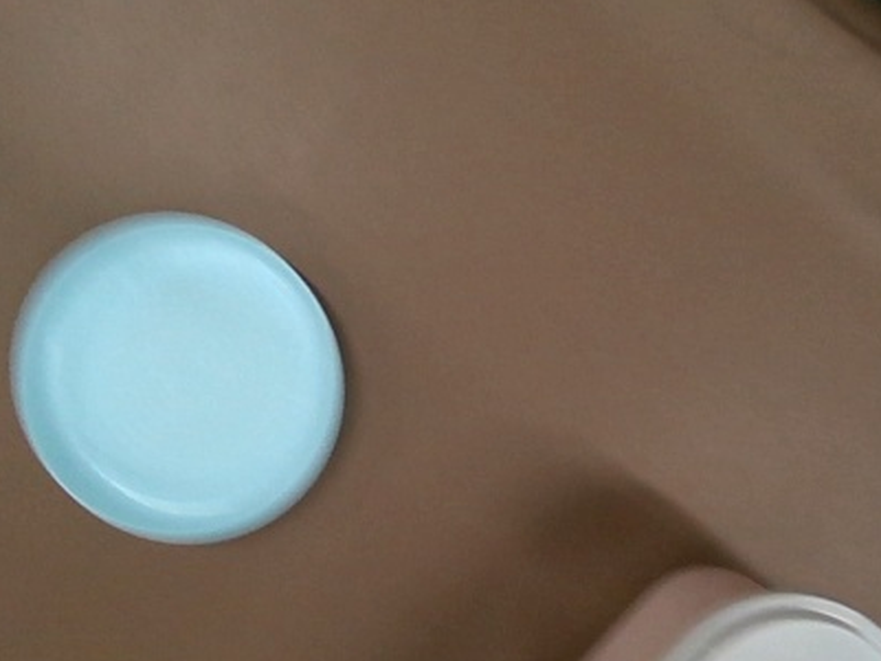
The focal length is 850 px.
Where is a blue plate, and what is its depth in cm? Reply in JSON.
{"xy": [174, 354], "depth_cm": 49.9}
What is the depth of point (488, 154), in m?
0.499
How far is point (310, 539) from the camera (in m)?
0.519
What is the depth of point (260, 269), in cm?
49.1
